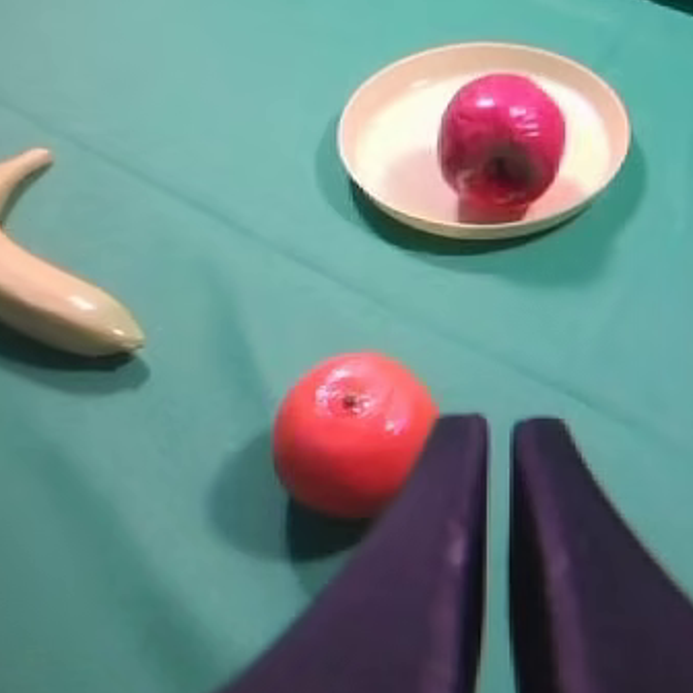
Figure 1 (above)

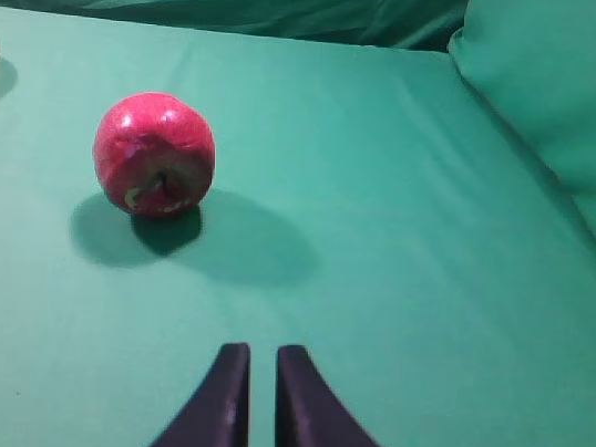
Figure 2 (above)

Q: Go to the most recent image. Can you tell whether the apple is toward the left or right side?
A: left
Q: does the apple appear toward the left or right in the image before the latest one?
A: right
